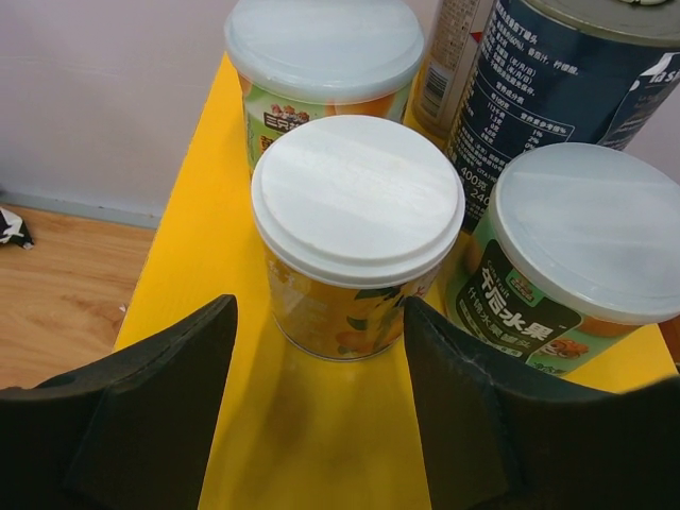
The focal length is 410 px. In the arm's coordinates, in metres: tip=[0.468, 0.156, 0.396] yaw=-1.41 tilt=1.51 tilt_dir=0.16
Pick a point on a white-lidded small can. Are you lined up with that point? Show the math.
White-lidded small can: pixel (359, 201)
Where the gripper would land if lowered straight down: (319, 306)
Offset right in the image ≈ 0.010 m
Offset up in the image ≈ 0.006 m
Image right, in the arm's axes = (cos(yaw), sin(yaw)) = (cos(-1.41), sin(-1.41)) = (0.160, -0.987)
Image up, in the arm's axes = (-sin(yaw), cos(yaw)) = (0.987, 0.160)
Move = offset right × image right + offset up × image up = 0.010 × (0.160, -0.987) + 0.006 × (0.987, 0.160) = (0.008, -0.009) m
Goal = tip + move = (0.468, 0.156) + (0.008, -0.009) = (0.476, 0.147) m
Distance to move = √(0.008² + (-0.009)²) = 0.012 m
Lined up (within 0.02 m)? 0.012 < 0.02, so yes
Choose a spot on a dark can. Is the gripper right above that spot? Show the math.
Dark can: pixel (567, 69)
Where the gripper would land if lowered straight down: (319, 306)
Offset right in the image ≈ 0.077 m
Offset up in the image ≈ 0.052 m
Image right, in the arm's axes = (cos(yaw), sin(yaw)) = (cos(-1.41), sin(-1.41)) = (0.160, -0.987)
Image up, in the arm's axes = (-sin(yaw), cos(yaw)) = (0.987, 0.160)
Move = offset right × image right + offset up × image up = 0.077 × (0.160, -0.987) + 0.052 × (0.987, 0.160) = (0.064, -0.068) m
Goal = tip + move = (0.468, 0.156) + (0.064, -0.068) = (0.532, 0.088) m
Distance to move = √(0.064² + (-0.068)²) = 0.093 m
Lined up (within 0.02 m)? 0.093 ≥ 0.02, so no
